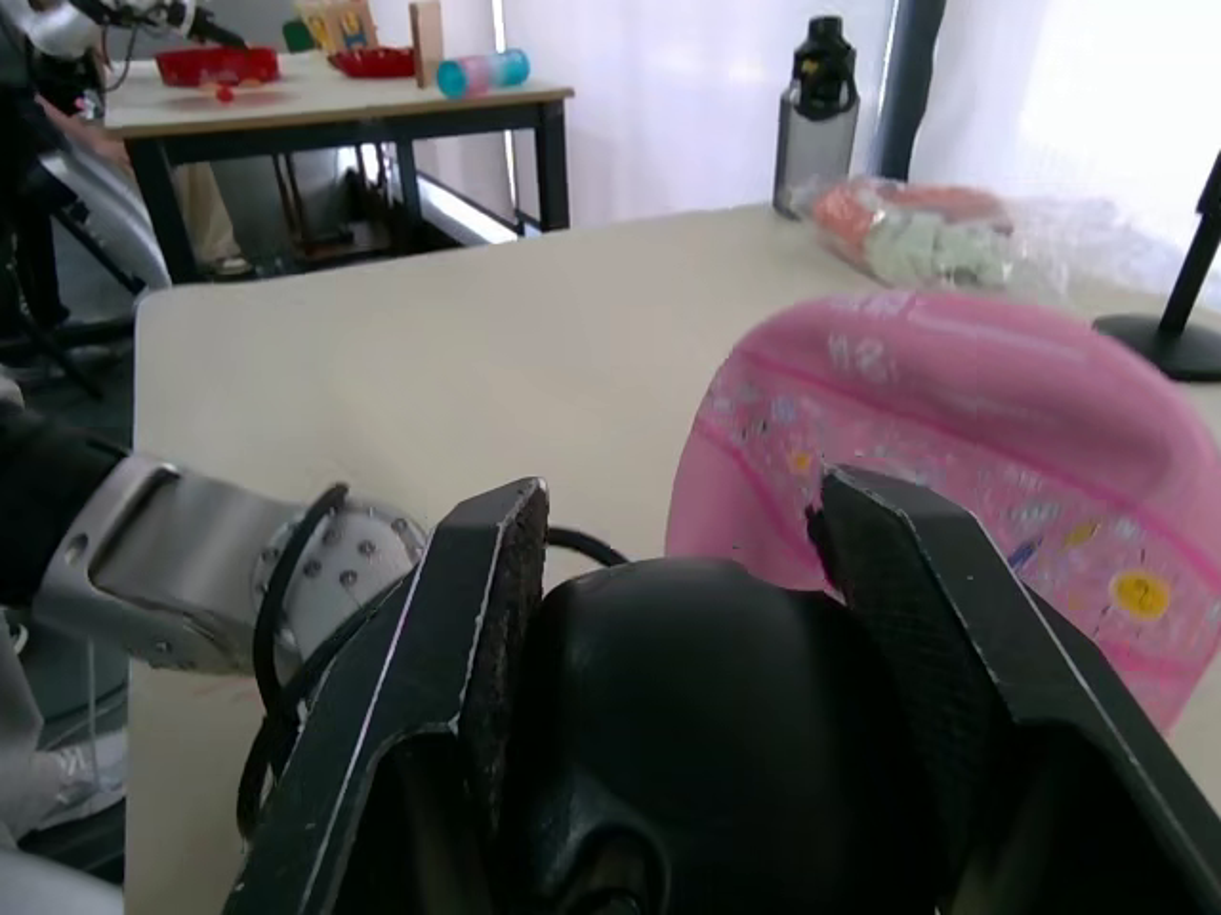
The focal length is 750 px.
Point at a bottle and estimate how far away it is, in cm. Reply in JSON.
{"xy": [821, 103], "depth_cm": 82.1}
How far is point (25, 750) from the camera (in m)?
0.984
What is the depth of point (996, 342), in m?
0.243
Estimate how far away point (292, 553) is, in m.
0.242
